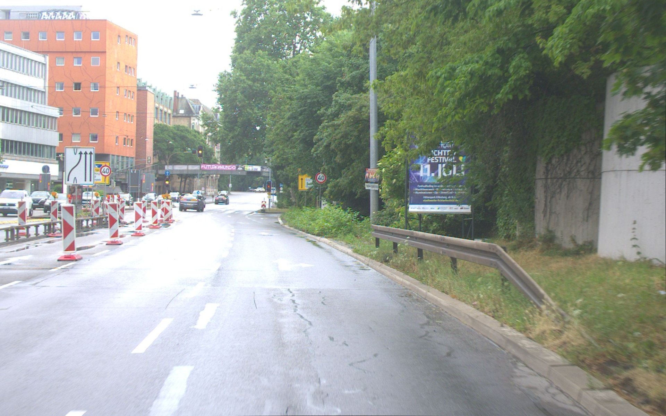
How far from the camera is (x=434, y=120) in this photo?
23.5 metres

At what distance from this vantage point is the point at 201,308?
15.3 meters

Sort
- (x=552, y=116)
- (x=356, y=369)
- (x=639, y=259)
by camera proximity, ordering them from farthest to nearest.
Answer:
(x=552, y=116) → (x=639, y=259) → (x=356, y=369)

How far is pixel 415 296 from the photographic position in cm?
1813

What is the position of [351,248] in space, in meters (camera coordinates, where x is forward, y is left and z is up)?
(35.20, -0.61, -1.30)

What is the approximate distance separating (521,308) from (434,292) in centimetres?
454

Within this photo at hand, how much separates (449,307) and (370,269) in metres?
8.44

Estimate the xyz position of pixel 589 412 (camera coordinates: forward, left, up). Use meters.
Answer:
(8.28, -1.80, -1.44)

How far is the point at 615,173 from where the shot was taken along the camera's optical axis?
18518 mm

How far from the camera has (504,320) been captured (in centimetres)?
1343

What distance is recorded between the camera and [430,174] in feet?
110

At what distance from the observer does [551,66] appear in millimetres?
20487

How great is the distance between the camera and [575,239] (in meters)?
21.6

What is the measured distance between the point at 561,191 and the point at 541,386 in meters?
12.9

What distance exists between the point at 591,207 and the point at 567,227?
72cm

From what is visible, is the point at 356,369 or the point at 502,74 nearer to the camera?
the point at 356,369

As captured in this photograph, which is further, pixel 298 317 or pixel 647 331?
pixel 298 317

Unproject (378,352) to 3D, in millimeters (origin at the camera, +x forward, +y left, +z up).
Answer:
(11247, -450, -1398)

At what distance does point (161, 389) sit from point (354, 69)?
53.2m

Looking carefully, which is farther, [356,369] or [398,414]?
[356,369]

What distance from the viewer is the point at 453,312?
15.6m

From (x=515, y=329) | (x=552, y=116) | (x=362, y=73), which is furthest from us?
(x=362, y=73)

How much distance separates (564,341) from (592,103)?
11.0 metres
